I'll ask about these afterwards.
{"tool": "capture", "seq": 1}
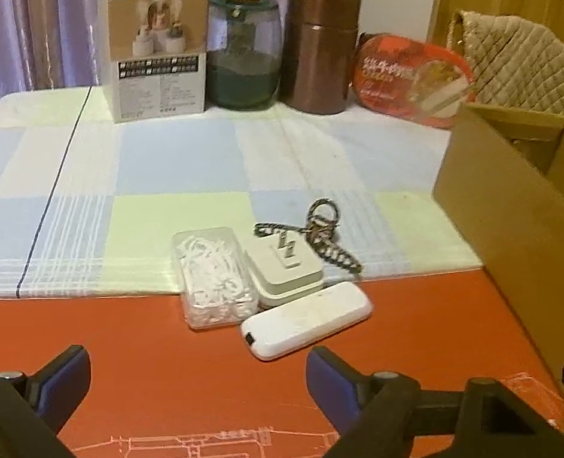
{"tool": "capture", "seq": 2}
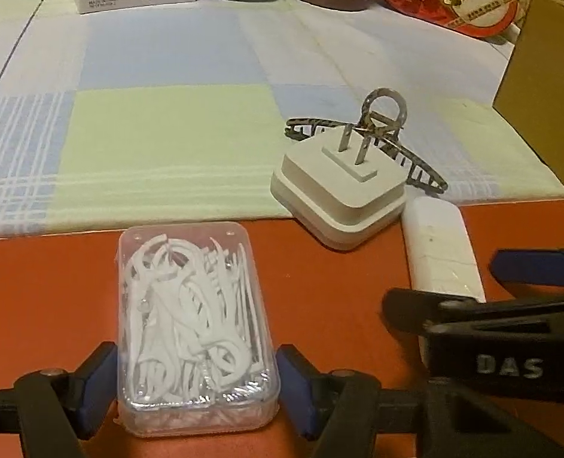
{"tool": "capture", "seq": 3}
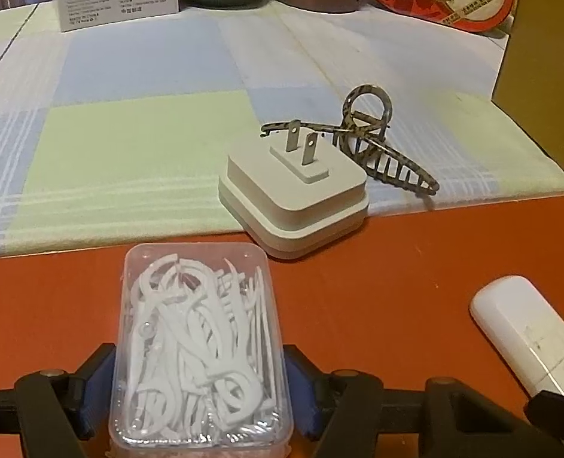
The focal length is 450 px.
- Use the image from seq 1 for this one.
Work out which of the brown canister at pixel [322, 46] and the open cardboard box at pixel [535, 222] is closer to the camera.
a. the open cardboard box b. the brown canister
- a
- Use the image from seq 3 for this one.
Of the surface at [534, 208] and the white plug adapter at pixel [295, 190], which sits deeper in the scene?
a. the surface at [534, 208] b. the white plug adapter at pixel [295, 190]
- a
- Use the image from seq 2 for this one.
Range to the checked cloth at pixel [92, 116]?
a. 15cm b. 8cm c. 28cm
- c
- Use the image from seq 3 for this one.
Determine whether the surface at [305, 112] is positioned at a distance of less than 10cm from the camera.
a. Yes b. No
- b
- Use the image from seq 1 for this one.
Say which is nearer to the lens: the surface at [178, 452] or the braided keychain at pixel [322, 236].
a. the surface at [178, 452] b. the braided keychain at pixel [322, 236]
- a
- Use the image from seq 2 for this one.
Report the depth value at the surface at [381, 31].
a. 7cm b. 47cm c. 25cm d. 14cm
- b
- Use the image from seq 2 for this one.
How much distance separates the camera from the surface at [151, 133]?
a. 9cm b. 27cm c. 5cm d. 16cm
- b
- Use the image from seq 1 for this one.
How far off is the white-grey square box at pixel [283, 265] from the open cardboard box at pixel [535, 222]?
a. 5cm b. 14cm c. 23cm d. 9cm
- c
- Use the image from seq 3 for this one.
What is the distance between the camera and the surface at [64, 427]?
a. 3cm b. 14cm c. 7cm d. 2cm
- c
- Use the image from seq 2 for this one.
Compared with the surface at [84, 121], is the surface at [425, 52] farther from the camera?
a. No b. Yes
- b
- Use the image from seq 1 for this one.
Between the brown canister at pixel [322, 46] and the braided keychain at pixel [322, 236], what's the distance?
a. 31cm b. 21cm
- a
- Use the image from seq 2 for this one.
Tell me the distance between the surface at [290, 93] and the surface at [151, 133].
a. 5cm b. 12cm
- b
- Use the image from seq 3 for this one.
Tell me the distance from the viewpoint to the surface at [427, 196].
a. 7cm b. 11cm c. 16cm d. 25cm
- d
